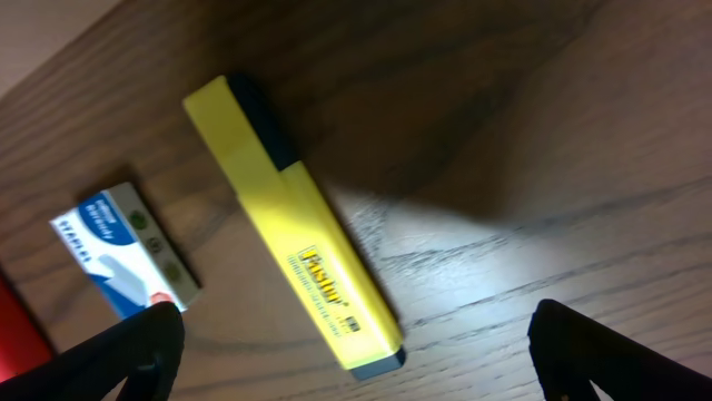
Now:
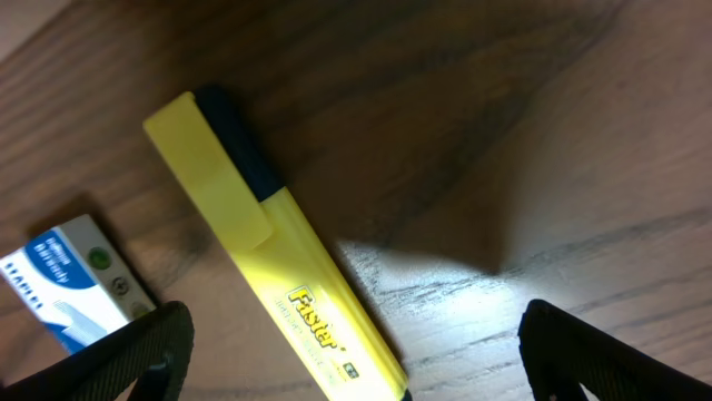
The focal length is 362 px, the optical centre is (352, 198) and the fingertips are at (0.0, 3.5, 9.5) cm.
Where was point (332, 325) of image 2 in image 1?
[338, 283]
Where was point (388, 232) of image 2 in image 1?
[389, 204]
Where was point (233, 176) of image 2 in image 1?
[257, 148]
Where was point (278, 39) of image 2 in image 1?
[297, 33]
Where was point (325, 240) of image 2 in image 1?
[335, 210]
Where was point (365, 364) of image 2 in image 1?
[365, 319]
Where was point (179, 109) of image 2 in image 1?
[214, 90]
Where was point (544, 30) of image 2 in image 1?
[528, 28]
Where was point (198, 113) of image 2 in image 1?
[229, 93]
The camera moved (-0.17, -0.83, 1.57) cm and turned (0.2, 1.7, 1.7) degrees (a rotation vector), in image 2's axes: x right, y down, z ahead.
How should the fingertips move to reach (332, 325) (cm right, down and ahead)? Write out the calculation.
Same point in image 1: (338, 283)
Lens distortion: small
With the camera's turn undone = (338, 283) rotated by (-0.2, -1.7, -1.7) degrees = (330, 285)
Disparity in y = 285 − 325 = -40 px
Pixels from centre = 285 − 198 = 87 px
Depth = (focal length × move down − pixels from centre × move ahead) ÷ disparity = (362 × (-0.83) − 87 × 1.57) ÷ (-40) = (-300.46 − 136.59) ÷ (-40) = -437.05 ÷ (-40) = 10.9 cm
Right of the camera = (x − centre x) × depth ÷ focal length = (332 − 352) × 10.9 ÷ 362 = -0.6 cm
Down from the camera = (y − centre y) × depth ÷ focal length = (325 − 198) × 10.9 ÷ 362 = 3.8 cm
Offset = (right, down, depth) − fingertips = (-0.6, 3.8, 10.9) − (0.0, 3.5, 9.5) = (-0.6, 0.3, 1.4) cm
Is that point where the fingertips would close? maybe
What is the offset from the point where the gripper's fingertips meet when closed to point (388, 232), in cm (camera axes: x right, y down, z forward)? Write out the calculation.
Same point in image 1: (389, 204)
Lens distortion: small
With the camera's turn undone = (389, 204) rotated by (-0.2, -1.7, -1.7) degrees = (378, 204)
Disparity in y = 204 − 232 = -28 px
Pixels from centre = 204 − 198 = 6 px
Depth = (focal length × move down − pixels from centre × move ahead) ÷ disparity = (362 × (-0.83) − 6 × 1.57) ÷ (-28) = (-300.46 − 9.42) ÷ (-28) = -309.88 ÷ (-28) = 11.1 cm
Right of the camera = (x − centre x) × depth ÷ focal length = (388 − 352) × 11.1 ÷ 362 = 1.1 cm
Down from the camera = (y − centre y) × depth ÷ focal length = (232 − 198) × 11.1 ÷ 362 = 1.0 cm
Offset = (right, down, depth) − fingertips = (1.1, 1.0, 11.1) − (0.0, 3.5, 9.5) = (1.1, -2.5, 1.6) cm
Is that point where the fingertips would close? no
